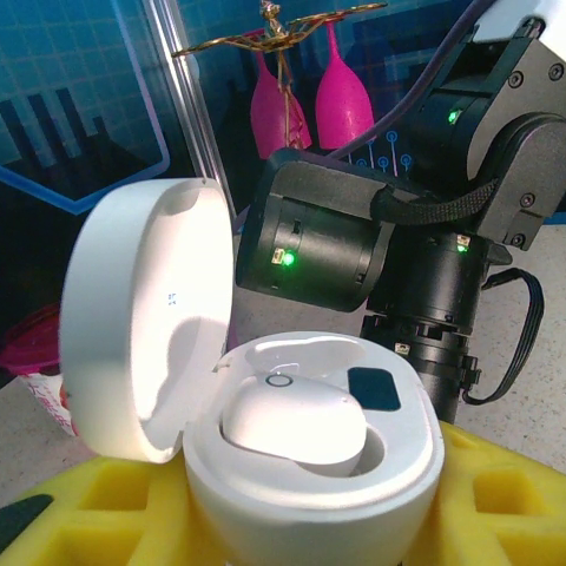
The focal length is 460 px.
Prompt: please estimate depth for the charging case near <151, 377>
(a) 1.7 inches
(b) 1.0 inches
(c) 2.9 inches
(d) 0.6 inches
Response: (c) 2.9 inches

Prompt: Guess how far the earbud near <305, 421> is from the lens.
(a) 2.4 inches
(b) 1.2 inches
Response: (a) 2.4 inches

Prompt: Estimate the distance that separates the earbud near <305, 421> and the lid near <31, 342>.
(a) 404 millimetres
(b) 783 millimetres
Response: (a) 404 millimetres

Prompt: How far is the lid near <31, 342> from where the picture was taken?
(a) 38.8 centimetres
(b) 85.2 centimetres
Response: (a) 38.8 centimetres

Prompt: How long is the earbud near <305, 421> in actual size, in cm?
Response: 2.0 centimetres

